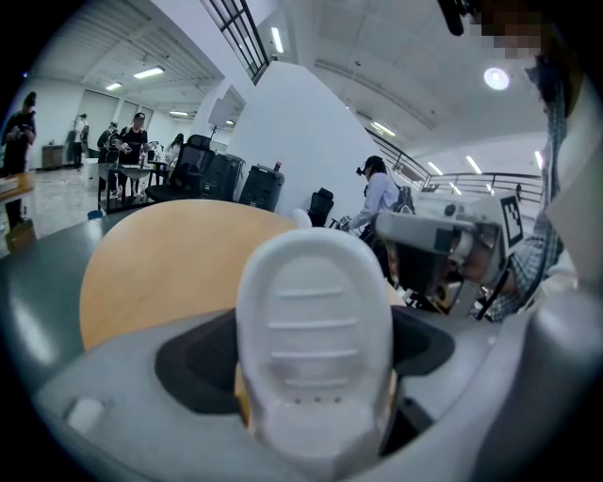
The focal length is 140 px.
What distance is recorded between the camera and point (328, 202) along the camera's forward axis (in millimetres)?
2521

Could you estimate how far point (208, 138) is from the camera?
1.25 meters

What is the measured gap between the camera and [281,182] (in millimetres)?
2061

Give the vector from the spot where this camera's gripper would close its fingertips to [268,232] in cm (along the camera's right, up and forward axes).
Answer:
(-15.2, 7.6, 43.0)

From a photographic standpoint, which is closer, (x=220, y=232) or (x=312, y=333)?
(x=312, y=333)

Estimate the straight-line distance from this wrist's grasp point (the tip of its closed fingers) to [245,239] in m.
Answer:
0.36

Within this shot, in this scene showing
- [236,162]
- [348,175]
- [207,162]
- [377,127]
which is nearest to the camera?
[207,162]

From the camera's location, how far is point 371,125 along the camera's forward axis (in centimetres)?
385.7

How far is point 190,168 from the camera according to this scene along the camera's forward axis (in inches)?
49.94

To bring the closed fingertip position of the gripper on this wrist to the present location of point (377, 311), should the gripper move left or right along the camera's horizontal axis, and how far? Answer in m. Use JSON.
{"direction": "right", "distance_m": 0.034}

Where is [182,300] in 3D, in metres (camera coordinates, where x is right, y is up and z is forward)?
(-0.180, -0.091, 0.160)

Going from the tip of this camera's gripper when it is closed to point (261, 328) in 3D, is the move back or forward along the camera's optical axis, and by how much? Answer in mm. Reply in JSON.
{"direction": "back", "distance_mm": 35}

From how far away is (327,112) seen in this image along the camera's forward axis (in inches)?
82.48

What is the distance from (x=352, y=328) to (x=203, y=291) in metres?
0.23

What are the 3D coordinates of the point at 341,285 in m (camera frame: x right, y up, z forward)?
(0.021, -0.028, 0.080)

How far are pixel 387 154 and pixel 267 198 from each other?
11.290ft

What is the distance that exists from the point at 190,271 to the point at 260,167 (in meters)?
2.11

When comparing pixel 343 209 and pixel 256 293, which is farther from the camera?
pixel 343 209

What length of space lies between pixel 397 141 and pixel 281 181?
4749 millimetres

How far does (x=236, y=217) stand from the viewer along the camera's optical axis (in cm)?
54.5

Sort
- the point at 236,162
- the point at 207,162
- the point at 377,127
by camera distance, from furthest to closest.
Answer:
the point at 377,127
the point at 236,162
the point at 207,162

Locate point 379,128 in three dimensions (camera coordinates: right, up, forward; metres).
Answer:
(2.533, 3.794, 3.828)

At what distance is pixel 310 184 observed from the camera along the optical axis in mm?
2474

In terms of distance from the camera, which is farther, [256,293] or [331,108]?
[331,108]

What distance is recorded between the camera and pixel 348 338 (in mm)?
72

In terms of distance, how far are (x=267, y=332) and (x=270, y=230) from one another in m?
0.53

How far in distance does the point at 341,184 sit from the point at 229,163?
75.80 inches
